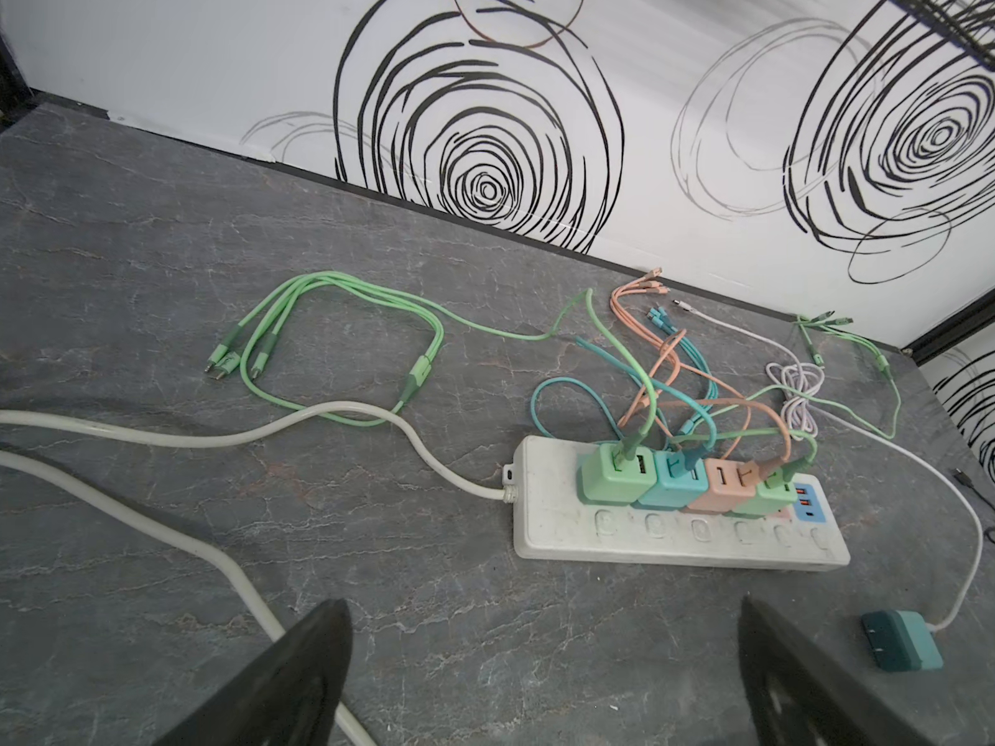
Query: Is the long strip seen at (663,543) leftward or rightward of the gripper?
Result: Right.
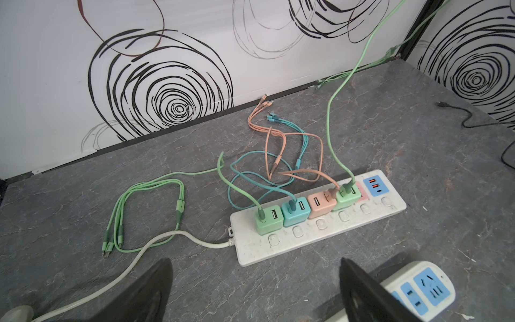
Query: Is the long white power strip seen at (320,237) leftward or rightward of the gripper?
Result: Right.
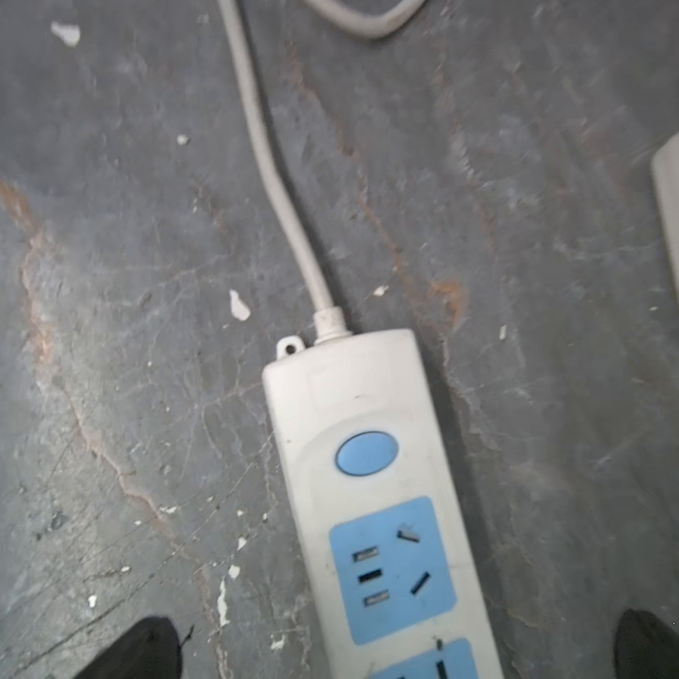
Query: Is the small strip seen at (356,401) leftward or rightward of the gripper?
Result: Left.
